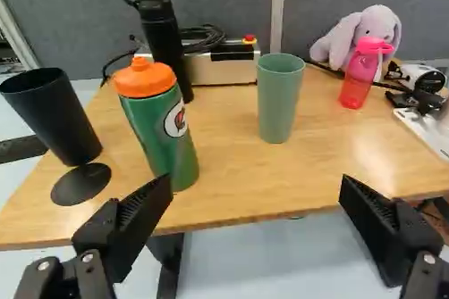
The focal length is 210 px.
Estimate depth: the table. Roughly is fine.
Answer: 0.42 m.
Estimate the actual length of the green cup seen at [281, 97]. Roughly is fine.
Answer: 0.18 m.
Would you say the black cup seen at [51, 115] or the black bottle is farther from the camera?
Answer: The black bottle.
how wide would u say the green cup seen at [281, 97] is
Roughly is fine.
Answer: 0.08 m.
